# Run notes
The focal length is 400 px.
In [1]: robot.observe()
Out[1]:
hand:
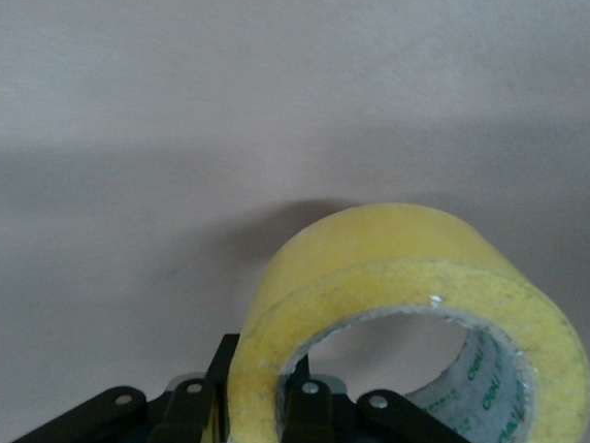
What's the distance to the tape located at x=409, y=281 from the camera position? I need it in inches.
4.2 in.
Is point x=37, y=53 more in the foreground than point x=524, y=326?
No.
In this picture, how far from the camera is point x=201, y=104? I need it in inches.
7.2 in.
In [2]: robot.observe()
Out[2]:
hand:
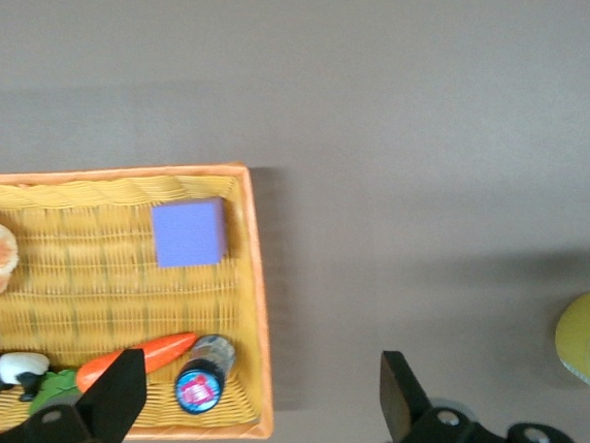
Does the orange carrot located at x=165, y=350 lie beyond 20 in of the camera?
No.
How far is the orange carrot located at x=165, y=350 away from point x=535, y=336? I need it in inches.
16.7 in.
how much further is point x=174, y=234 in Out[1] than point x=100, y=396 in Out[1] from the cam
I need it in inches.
3.5 in.
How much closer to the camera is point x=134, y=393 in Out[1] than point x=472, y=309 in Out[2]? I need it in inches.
13.7 in.
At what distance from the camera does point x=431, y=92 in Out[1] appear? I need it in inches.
7.5 in.
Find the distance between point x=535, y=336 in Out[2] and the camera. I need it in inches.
18.3 in.
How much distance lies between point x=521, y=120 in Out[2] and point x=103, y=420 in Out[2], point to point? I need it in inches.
18.6 in.
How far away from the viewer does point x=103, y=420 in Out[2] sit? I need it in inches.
4.6 in.
